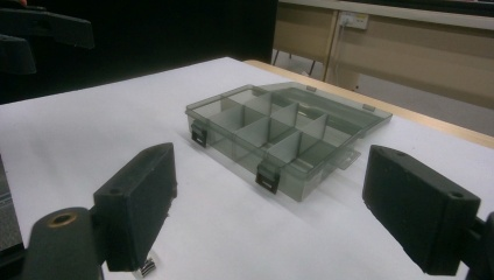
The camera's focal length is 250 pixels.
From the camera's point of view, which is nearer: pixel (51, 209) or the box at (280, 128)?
pixel (51, 209)

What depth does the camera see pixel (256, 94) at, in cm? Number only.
42.1

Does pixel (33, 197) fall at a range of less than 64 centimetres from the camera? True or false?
True.

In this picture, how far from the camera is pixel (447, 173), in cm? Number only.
31.7

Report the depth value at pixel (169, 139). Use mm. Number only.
352

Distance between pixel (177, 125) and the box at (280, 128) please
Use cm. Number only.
16.0

